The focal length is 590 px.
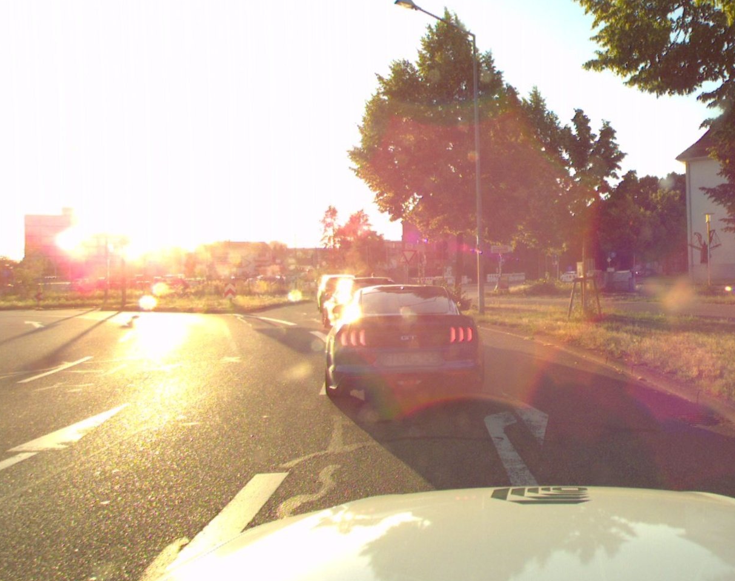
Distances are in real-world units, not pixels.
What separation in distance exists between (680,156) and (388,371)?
53740 millimetres

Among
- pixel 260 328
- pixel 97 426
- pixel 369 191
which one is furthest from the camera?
pixel 369 191

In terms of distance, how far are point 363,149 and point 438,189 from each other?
12.5 feet

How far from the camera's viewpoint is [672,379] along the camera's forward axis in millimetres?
7080

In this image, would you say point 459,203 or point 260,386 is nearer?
point 260,386

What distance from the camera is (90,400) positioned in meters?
8.84

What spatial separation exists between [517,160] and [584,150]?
8.37 metres

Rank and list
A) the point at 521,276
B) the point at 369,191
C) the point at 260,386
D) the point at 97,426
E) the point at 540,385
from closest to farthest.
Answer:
the point at 97,426 < the point at 540,385 < the point at 260,386 < the point at 369,191 < the point at 521,276

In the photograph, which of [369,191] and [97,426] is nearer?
[97,426]

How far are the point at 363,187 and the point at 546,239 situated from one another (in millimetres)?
13192

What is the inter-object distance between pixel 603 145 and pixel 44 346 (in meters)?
14.4

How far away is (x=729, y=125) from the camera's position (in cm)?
775

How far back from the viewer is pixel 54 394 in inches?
374

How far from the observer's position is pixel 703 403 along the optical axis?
236 inches

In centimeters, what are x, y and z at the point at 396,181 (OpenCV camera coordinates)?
(126, -410, 2283)

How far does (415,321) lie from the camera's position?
22.1 feet

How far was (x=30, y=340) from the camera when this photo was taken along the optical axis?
61.7 feet

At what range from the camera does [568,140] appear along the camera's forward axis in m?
14.4

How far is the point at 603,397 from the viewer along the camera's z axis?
6.82m

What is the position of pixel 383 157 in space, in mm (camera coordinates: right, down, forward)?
(773, -4936, 22574)

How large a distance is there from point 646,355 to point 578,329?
431 cm

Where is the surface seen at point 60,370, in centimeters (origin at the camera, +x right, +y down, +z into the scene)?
(-495, 132, 1200)

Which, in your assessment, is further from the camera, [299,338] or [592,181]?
[299,338]
